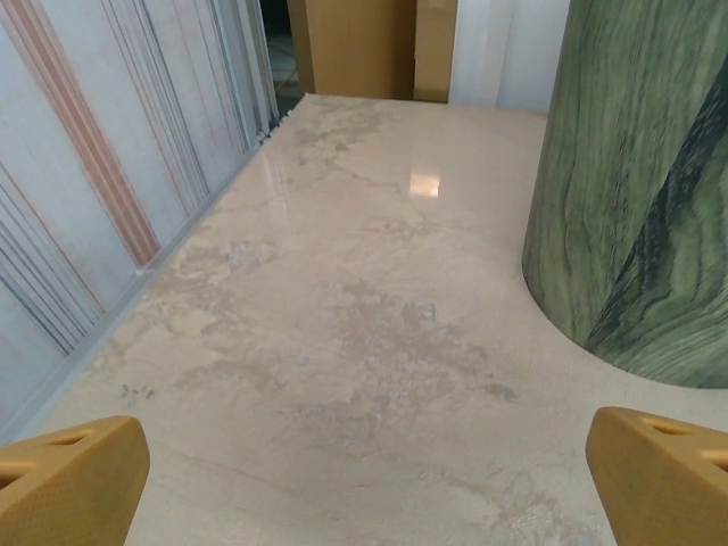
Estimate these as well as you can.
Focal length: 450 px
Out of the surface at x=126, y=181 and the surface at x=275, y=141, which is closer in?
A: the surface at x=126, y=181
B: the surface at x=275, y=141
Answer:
A
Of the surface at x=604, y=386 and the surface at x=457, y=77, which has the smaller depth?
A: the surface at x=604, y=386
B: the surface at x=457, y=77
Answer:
A
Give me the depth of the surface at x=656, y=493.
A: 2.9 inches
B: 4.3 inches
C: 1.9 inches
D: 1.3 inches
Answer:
A
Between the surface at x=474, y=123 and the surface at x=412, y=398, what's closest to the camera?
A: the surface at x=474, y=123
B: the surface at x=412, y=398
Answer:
B
